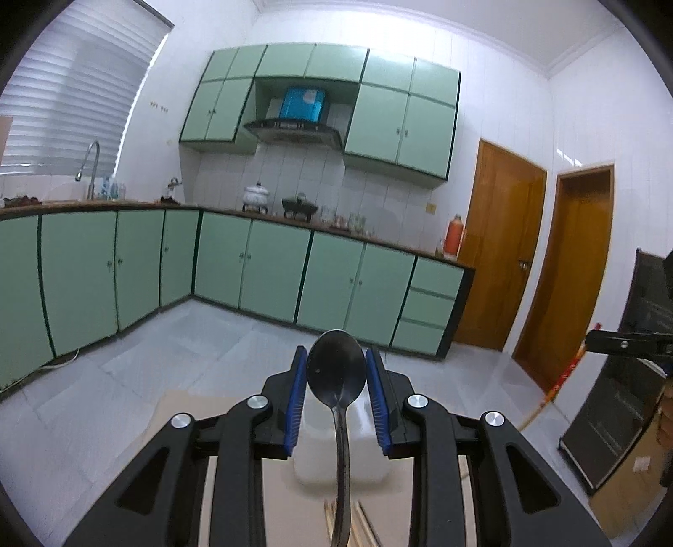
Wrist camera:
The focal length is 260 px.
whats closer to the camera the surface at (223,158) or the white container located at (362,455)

the white container located at (362,455)

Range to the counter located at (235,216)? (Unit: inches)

69.1 inches

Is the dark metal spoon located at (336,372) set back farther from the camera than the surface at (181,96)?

no

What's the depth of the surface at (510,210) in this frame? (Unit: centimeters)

199.3 centimeters

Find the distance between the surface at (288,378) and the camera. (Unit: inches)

3.8 inches

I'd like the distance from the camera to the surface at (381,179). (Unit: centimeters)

208.5 centimeters

